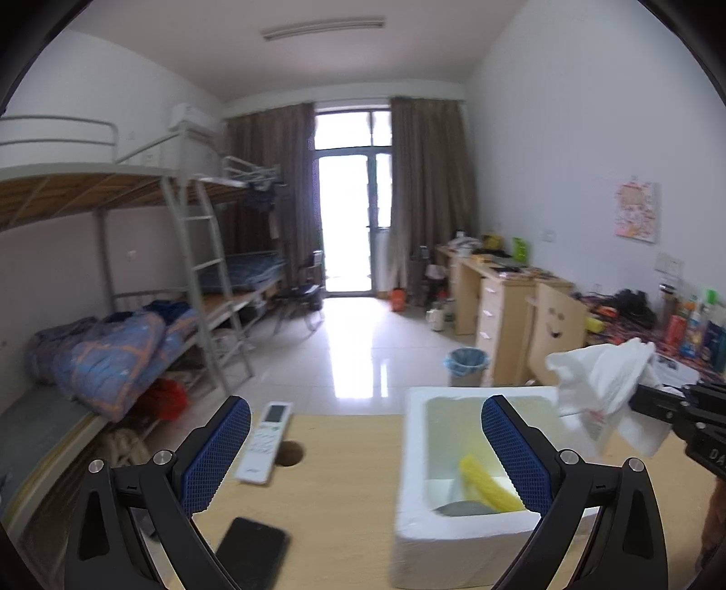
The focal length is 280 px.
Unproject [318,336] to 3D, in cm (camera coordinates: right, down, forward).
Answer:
(-45.0, 19.4, 265.9)

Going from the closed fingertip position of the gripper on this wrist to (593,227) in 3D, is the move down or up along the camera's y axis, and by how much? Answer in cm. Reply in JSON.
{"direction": "up", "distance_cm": 56.7}

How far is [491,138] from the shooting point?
2.404 meters

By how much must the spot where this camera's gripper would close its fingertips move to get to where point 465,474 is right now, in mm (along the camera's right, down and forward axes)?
(106, 134, 118)

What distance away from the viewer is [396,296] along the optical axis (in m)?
3.244

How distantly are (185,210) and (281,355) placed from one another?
1.404 metres

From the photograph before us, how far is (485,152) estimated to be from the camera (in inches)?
104.49

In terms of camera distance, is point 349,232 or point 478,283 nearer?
point 478,283

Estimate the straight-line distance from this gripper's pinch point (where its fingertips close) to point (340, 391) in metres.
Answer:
1.744

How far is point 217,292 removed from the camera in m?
2.587

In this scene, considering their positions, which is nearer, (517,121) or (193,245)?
(517,121)

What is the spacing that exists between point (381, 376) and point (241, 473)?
1677 mm

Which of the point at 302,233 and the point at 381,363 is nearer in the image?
the point at 381,363

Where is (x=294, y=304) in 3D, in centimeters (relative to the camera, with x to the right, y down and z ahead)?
(-86.8, -13.6, 335.4)

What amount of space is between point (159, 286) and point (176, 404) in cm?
158.1

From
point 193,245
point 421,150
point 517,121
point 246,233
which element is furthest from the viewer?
point 246,233

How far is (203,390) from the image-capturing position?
1739mm

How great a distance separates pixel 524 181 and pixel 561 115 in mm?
811

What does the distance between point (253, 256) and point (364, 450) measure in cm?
333.0

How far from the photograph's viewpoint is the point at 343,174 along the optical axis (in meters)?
3.384

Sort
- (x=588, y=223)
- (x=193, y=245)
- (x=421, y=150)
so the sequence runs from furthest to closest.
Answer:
(x=421, y=150), (x=193, y=245), (x=588, y=223)

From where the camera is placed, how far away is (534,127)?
1.576 m

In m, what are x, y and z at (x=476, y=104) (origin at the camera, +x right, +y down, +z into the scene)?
(1.379, -2.641, 2.542)

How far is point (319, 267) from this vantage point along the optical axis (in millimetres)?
3609

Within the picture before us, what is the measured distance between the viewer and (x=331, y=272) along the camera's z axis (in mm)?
3810

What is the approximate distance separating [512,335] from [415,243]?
2.107 m

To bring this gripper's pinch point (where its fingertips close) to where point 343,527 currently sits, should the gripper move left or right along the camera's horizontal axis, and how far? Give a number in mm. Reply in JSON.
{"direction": "left", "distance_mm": 27}
